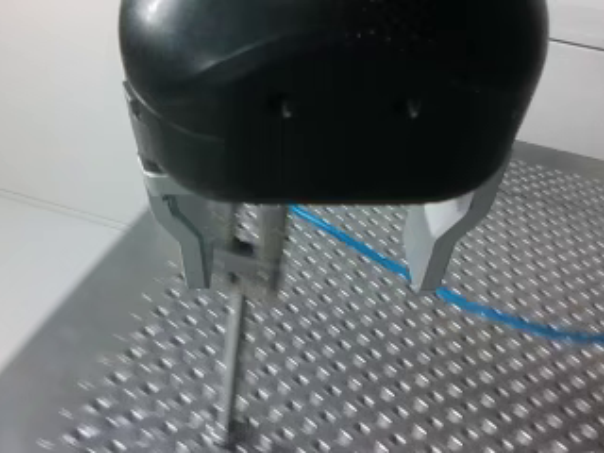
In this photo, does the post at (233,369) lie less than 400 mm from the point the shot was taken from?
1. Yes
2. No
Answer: 1
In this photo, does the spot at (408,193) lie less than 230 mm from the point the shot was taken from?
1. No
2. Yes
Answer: 2
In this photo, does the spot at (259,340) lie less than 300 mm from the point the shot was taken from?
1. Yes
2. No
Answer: 2
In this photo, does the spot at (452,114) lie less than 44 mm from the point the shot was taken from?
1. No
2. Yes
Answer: 1
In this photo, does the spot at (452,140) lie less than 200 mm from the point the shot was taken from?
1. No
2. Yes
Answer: 2
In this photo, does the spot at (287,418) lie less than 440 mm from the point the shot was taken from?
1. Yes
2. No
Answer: 1
